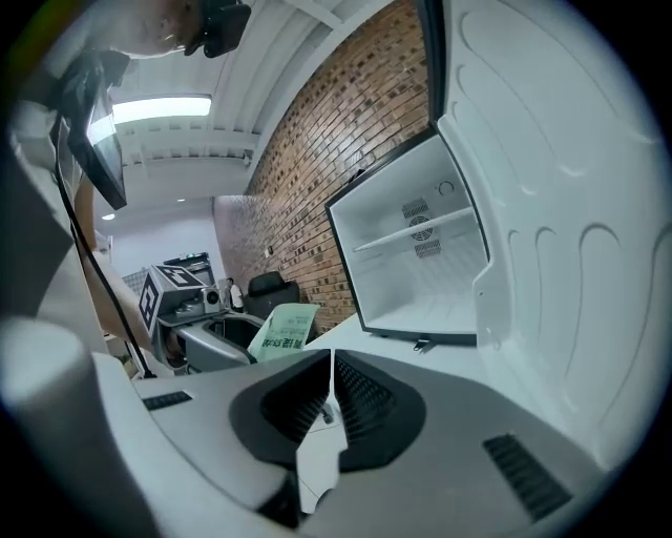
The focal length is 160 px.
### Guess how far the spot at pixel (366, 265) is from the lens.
Its depth is about 52.0 cm.

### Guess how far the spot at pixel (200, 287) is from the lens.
Its depth is about 18.5 cm.

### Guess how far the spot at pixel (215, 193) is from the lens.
Its depth is about 180.6 cm.

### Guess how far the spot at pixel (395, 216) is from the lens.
Its depth is about 51.2 cm.

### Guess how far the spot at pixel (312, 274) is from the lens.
Its depth is about 127.9 cm.

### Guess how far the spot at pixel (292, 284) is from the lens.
Its depth is about 138.3 cm.

